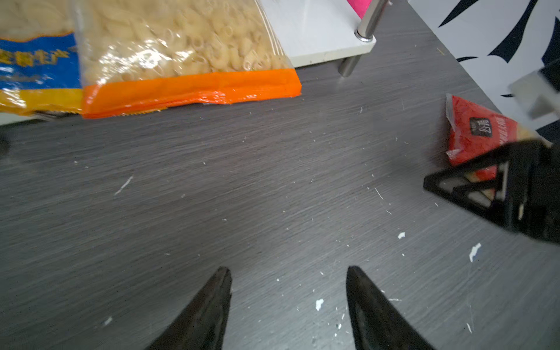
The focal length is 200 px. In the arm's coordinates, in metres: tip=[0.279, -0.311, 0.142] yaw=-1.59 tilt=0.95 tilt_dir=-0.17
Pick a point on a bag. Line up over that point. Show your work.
Bag: pixel (166, 54)
Spot straight below the gripper: (259, 277)
Gap right in the picture: about -0.090 m
Gap up in the picture: about 0.140 m
Picture right, in the arm's axes = (cos(yaw), sin(yaw)) = (cos(-1.59), sin(-1.59)) = (-0.019, -1.000)
Picture up, in the arm's axes = (-sin(yaw), cos(yaw)) = (1.000, -0.019)
Move = gap right * picture right + gap up * picture up = -0.090 * (-0.019, -1.000) + 0.140 * (1.000, -0.019) = (0.142, 0.087) m
Target = tip + move = (0.279, -0.311) + (0.142, 0.087) = (0.421, -0.224) m
Length of the move = sqrt(0.142^2 + 0.087^2) = 0.167 m
Already lined up (within 0.02 m)? 0.167 >= 0.02, so no
